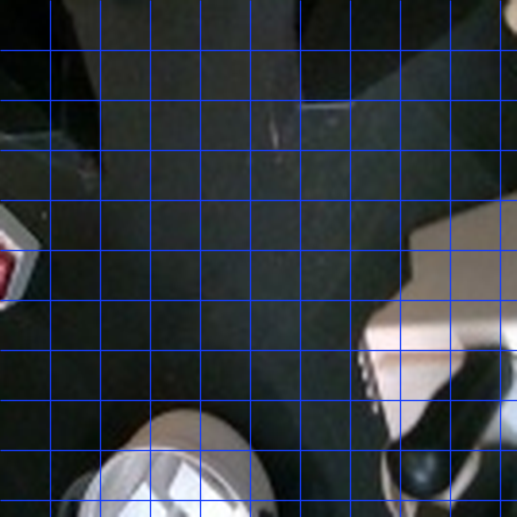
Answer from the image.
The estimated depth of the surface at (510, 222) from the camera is 0.268m.
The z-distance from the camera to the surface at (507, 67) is 0.306m.
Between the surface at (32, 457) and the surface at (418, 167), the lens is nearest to the surface at (418, 167).
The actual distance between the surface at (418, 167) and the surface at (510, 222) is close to 0.065m.
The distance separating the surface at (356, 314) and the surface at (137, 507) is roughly 0.151m.
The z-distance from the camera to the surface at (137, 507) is 0.350m.
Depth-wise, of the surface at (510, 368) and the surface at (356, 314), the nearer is the surface at (510, 368).
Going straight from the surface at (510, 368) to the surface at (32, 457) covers 0.319m.
